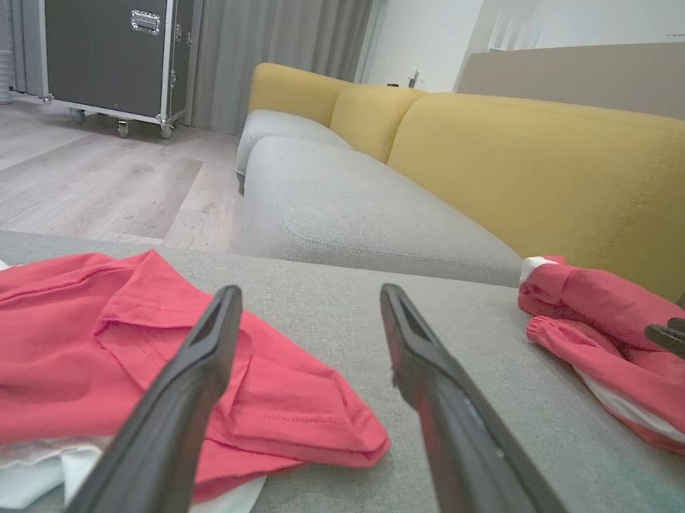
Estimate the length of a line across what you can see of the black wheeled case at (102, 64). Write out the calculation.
Actual span ≈ 71.1 cm
Edges: (46, 64), (172, 64)
Apparent span = 172 − 46 = 126 px
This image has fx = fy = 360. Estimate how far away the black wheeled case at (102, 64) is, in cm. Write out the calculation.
Depth = focal length × actual span / apparent span = 360 × 71.1 / 126 = 203.1 cm
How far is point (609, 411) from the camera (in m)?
0.26
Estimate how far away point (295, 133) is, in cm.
166.9
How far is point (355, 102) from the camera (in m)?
2.12
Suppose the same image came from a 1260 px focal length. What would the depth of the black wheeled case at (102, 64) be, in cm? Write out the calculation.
Depth = focal length × actual span / apparent span = 1260 × 71.1 / 126 = 711.0 cm
